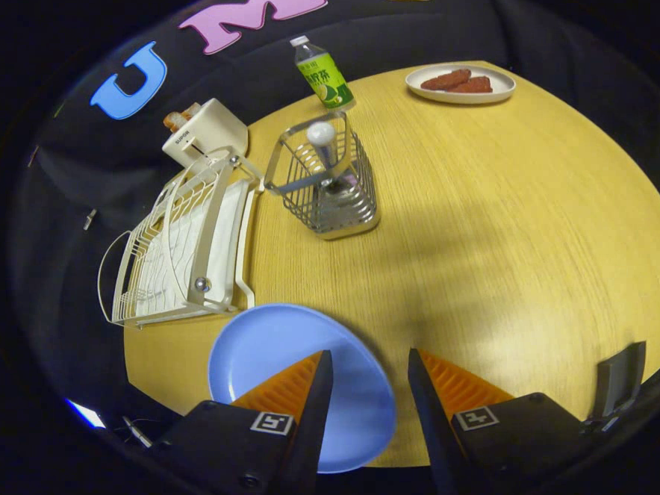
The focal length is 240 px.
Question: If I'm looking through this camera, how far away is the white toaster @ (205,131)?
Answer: Close to 36.4 centimetres.

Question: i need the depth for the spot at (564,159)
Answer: Its depth is about 15.3 centimetres.

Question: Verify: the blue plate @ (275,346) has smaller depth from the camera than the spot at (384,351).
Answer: no

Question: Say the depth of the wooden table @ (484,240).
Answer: It's roughly 17.8 centimetres from the lens.

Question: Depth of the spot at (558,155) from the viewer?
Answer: Around 16.0 centimetres.

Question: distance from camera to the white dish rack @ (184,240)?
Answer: Somewhere near 40.4 centimetres.

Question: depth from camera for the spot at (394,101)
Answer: Somewhere near 34.4 centimetres.

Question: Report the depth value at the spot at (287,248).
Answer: 28.1 centimetres, roughly.

